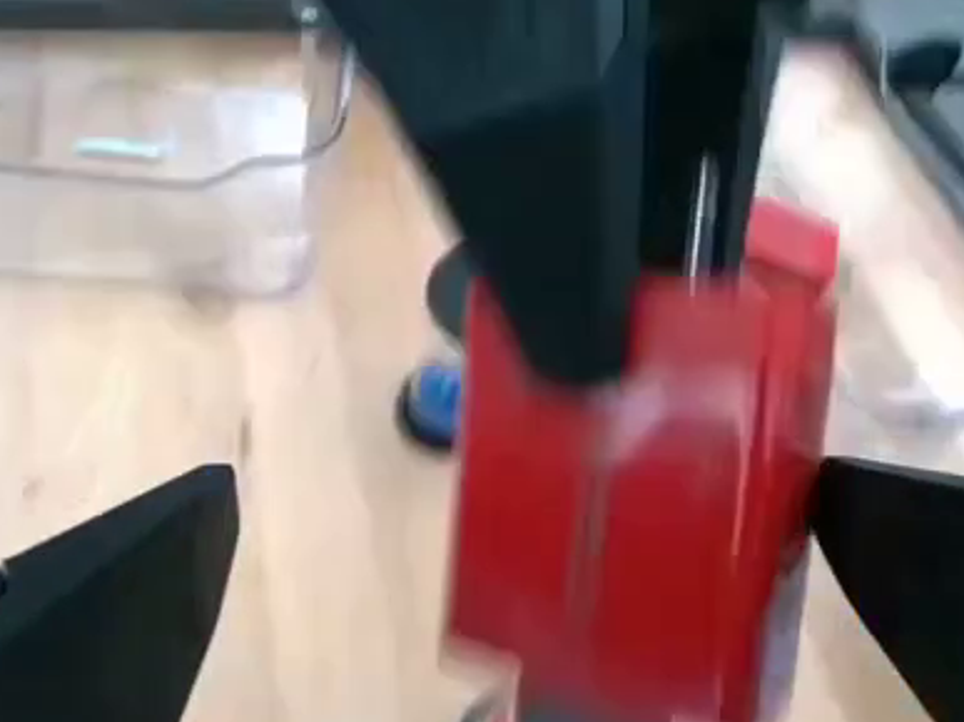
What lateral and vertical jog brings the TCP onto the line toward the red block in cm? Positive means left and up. -1.1, 0.7
